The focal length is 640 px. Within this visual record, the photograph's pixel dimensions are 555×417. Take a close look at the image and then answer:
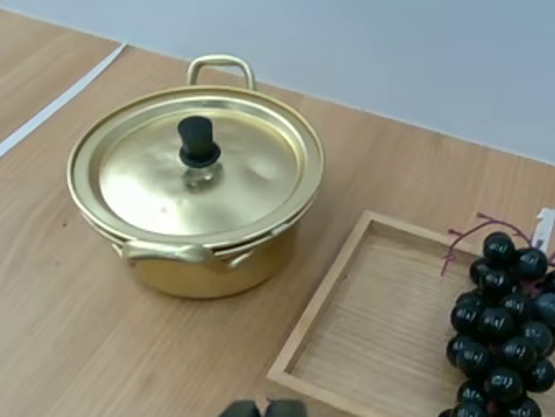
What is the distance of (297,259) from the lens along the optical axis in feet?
1.550

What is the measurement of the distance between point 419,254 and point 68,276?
0.252 meters

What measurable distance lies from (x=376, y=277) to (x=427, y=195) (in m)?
0.109

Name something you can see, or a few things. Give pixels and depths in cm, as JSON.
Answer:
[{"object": "black knob", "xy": [195, 139], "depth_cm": 42.0}, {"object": "golden pot", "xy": [195, 192], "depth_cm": 41.6}]

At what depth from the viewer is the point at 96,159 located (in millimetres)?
449

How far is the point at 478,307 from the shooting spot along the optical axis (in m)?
0.378

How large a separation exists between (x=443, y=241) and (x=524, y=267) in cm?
7.0

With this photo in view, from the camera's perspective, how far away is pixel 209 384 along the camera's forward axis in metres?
0.399

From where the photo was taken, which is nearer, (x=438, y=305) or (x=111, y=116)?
(x=438, y=305)

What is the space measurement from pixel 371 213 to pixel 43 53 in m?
0.403

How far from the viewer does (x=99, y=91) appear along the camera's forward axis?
0.631m

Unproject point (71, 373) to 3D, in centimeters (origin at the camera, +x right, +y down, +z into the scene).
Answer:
(-12.9, 10.4, 40.8)

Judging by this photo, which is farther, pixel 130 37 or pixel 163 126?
pixel 130 37

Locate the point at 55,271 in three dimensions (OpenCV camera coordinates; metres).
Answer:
(-0.158, 0.046, 0.471)

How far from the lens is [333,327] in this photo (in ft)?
1.367

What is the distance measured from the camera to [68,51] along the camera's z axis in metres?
0.682

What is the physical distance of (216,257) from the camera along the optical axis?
385mm

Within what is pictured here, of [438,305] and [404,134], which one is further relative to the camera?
[404,134]
